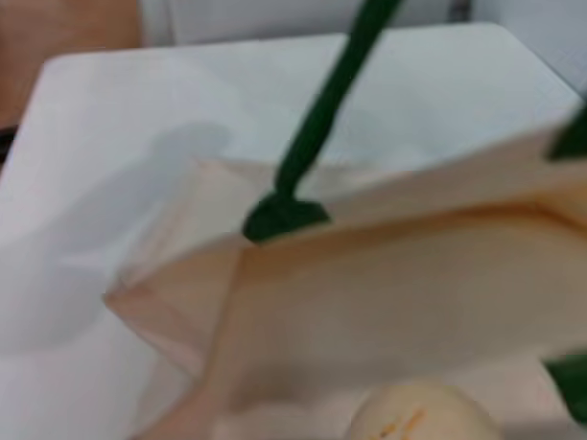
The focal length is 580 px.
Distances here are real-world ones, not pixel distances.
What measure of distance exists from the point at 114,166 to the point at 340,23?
416 mm

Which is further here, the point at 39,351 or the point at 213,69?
the point at 213,69

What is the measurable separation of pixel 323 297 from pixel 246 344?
2.30 inches

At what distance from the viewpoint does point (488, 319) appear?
351 mm

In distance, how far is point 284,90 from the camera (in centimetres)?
61.3

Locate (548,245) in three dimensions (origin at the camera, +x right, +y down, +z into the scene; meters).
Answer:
(0.172, 0.018, 0.396)

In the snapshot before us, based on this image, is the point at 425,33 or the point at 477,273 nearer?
the point at 477,273

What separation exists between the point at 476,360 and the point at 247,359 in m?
0.130

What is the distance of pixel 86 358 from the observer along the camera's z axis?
1.175 feet

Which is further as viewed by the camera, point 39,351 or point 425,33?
point 425,33

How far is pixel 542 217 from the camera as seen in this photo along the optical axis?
41.9 centimetres

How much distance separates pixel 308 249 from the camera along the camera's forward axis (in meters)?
0.402

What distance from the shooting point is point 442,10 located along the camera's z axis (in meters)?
0.777

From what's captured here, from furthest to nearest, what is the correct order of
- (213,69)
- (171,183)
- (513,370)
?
(213,69), (171,183), (513,370)

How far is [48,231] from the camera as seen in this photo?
0.448 metres

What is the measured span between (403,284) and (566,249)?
115mm

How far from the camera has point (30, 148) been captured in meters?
0.538

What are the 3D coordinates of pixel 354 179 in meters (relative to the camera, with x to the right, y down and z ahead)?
(0.051, -0.034, 0.484)

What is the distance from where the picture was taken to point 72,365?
13.93 inches

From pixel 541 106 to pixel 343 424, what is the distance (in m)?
0.404

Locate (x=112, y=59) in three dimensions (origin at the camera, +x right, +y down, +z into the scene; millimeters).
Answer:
(-208, -184, 673)

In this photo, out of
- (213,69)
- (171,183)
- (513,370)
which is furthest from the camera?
(213,69)

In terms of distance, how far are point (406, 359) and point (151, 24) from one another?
0.572 metres
